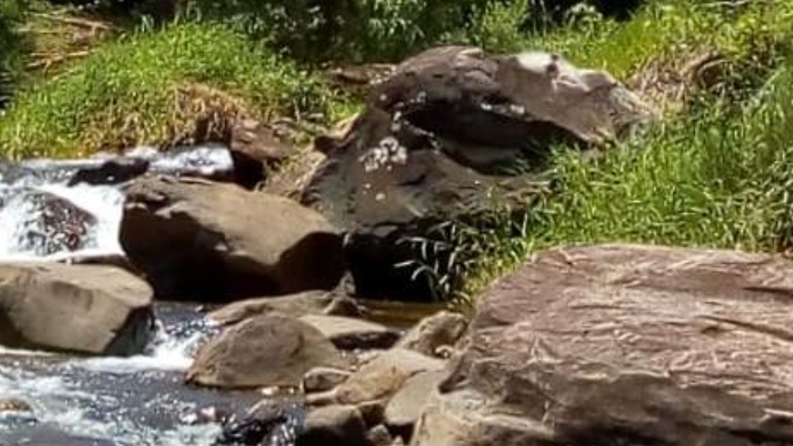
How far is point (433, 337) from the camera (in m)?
11.781
